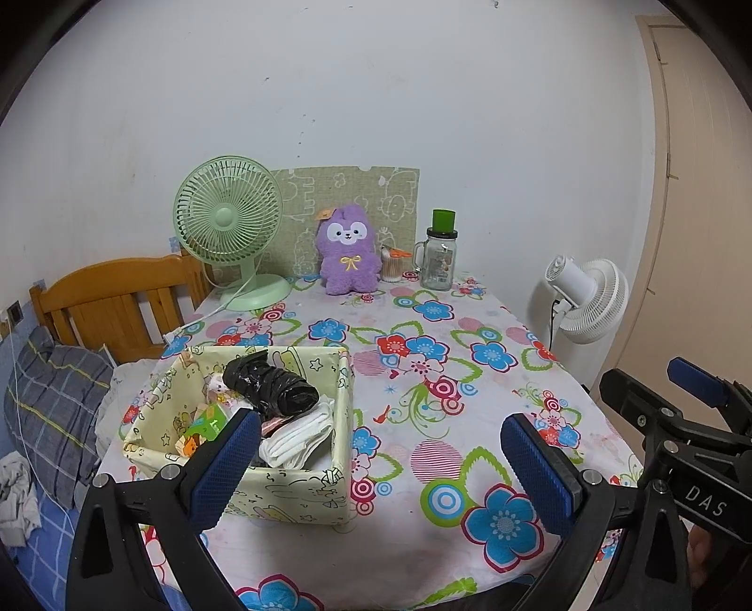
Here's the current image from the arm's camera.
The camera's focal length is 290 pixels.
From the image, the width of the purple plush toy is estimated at 0.123 m.
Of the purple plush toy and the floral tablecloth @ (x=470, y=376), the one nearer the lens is the floral tablecloth.
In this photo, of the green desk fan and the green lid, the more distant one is the green lid.
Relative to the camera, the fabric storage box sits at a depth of 0.178 m.
